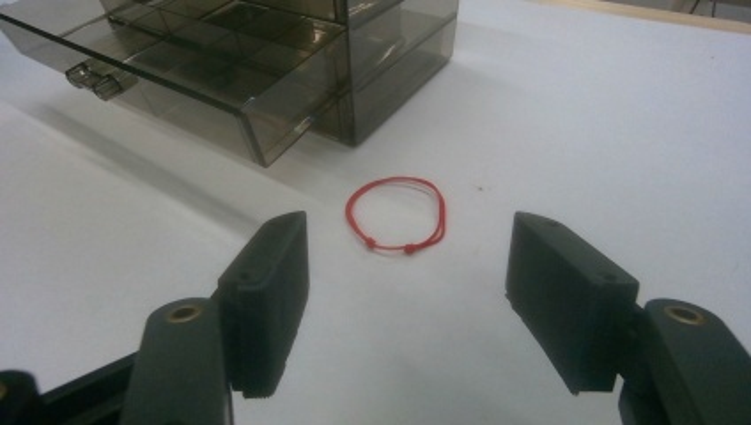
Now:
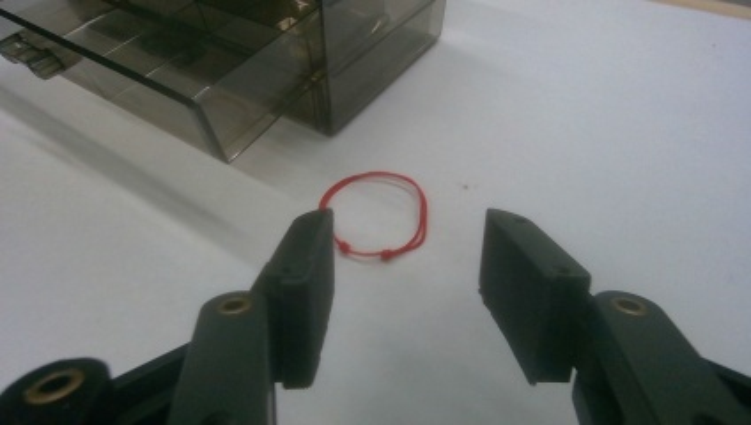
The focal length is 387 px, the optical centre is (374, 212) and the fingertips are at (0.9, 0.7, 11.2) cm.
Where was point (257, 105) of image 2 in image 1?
[285, 122]
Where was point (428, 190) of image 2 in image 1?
[446, 192]
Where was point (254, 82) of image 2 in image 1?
[288, 96]
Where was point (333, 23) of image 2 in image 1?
[357, 45]
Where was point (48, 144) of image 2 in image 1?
[102, 160]
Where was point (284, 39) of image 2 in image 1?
[314, 59]
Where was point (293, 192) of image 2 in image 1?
[320, 196]
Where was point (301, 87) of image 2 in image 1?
[327, 103]
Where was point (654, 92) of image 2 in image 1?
[657, 101]
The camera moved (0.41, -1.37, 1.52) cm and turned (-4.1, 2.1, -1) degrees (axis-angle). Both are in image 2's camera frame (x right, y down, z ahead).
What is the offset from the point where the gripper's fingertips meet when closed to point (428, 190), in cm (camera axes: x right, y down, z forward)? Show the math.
In image 1: (446, 192)
Lens distortion: small
With the camera's turn undone = (446, 192) rotated by (4.1, -2.1, 1) degrees = (432, 165)
Parallax in y = 165 - 190 = -25 px
Pixels from centre = 165 - 212 = -47 px
Depth = (focal length · move down - pixels from centre · move ahead) / parallax = (387 · (-1.37) - (-47) · 1.52) / (-25) = (-530.19 - (-71.44)) / (-25) = -458.75 / (-25) = 18.4 cm
Right of the camera = (x - centre x) · depth / focal length = (428 - 374) · 18.4 / 387 = 2.6 cm
Down from the camera = (y - centre y) · depth / focal length = (190 - 212) · 18.4 / 387 = -1.0 cm
From the fingertips = (right, down, depth) - fingertips = (2.6, -1.0, 18.4) - (0.9, 0.7, 11.2) = (1.7, -1.7, 7.2) cm
Between the fingers? no
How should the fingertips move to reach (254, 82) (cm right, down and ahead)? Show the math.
In image 1: (288, 96)
Lens distortion: small
With the camera's turn undone = (288, 96) rotated by (4.1, -2.1, 1) degrees = (273, 62)
Parallax in y = 62 - 82 = -20 px
Pixels from centre = 62 - 212 = -150 px
Depth = (focal length · move down - pixels from centre · move ahead) / parallax = (387 · (-1.37) - (-150) · 1.52) / (-20) = (-530.19 - (-228)) / (-20) = -302.19 / (-20) = 15.1 cm
Right of the camera = (x - centre x) · depth / focal length = (254 - 374) · 15.1 / 387 = -4.7 cm
Down from the camera = (y - centre y) · depth / focal length = (82 - 212) · 15.1 / 387 = -5.1 cm
From the fingertips = (right, down, depth) - fingertips = (-4.7, -5.1, 15.1) - (0.9, 0.7, 11.2) = (-5.6, -5.8, 3.9) cm
Between the fingers? no
